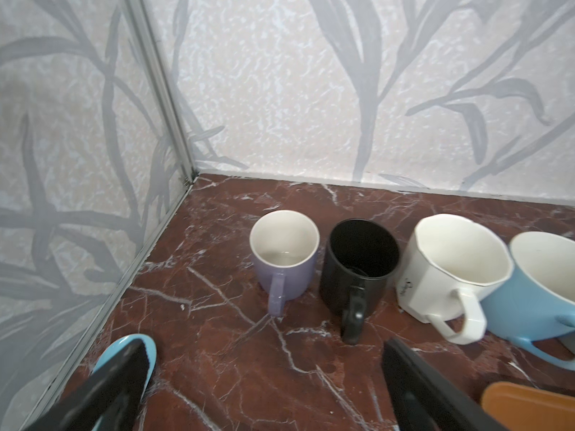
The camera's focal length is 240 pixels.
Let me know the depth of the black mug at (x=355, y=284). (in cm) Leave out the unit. 26.4
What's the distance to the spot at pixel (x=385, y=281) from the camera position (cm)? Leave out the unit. 25.9
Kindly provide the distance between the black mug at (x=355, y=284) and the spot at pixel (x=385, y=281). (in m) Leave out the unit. 0.029
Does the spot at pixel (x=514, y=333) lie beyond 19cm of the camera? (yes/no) yes
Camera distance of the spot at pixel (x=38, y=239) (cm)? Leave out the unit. 27.3
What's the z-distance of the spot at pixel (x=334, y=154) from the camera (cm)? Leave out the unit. 51.5
